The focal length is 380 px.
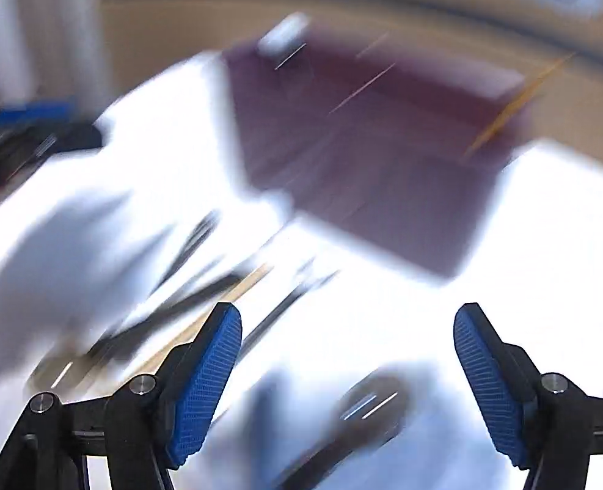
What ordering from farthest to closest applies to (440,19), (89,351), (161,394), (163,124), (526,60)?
(163,124), (440,19), (526,60), (89,351), (161,394)

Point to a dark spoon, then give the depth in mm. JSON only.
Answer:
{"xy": [366, 404], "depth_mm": 173}

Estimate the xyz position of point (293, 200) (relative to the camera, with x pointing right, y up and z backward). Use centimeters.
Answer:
(-0.5, 2.8, -24.0)

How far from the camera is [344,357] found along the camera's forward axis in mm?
200

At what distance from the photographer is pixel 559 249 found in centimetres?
23.3

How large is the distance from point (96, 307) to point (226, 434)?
0.123m

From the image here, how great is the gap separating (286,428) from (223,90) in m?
0.189

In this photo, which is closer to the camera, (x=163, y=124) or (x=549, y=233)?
(x=549, y=233)

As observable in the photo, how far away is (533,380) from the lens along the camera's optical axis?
7.1cm

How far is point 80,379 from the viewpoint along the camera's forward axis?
0.629 ft

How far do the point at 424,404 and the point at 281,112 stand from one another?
6.79 inches

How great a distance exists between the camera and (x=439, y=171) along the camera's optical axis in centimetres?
15.9

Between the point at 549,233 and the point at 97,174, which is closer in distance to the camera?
the point at 549,233

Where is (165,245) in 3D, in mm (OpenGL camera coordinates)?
(-97, -2, -257)

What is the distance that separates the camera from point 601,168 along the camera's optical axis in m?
0.291

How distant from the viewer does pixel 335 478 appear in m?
0.157

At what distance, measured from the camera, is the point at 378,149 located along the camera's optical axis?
17.1 cm

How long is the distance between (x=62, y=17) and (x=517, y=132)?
2.443 ft

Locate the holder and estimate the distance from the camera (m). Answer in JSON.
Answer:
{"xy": [380, 160], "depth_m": 0.175}
